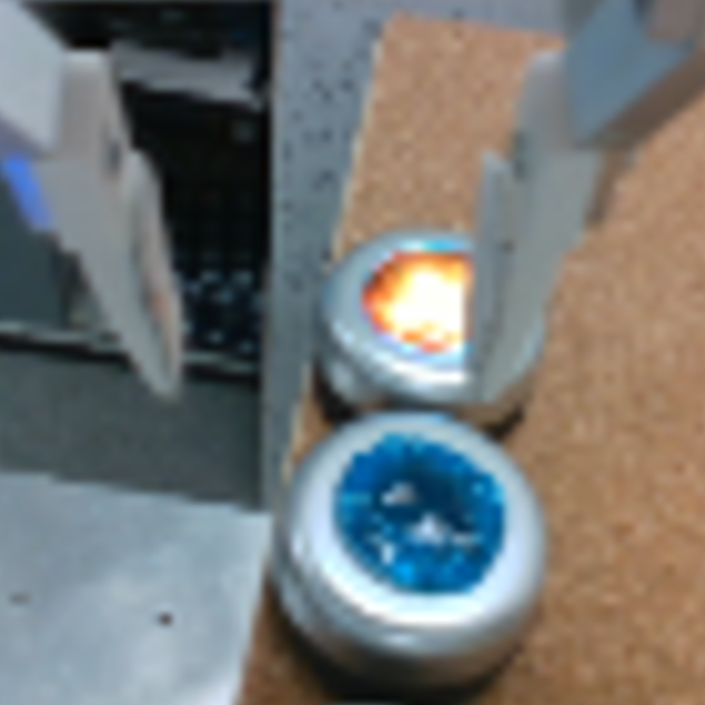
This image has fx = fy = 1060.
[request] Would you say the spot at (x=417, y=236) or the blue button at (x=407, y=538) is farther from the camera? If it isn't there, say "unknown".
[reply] the spot at (x=417, y=236)
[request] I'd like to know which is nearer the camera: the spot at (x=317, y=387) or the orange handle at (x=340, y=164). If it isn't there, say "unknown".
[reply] unknown
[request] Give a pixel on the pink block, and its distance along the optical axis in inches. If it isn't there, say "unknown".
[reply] unknown
